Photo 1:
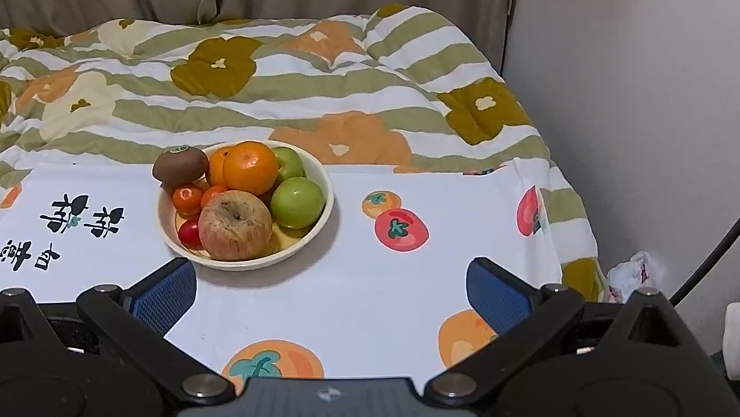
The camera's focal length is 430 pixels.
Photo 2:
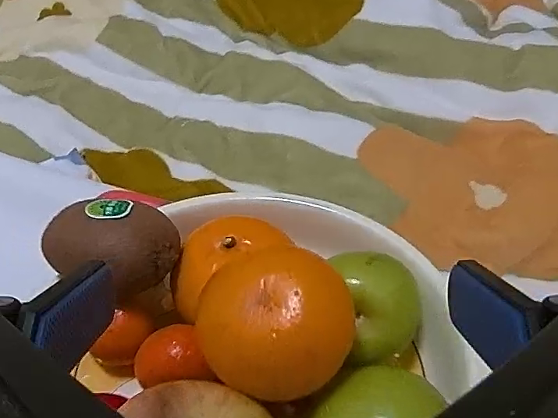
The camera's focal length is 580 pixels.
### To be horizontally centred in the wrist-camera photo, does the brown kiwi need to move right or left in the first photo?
right

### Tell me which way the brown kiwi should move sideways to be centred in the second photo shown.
right

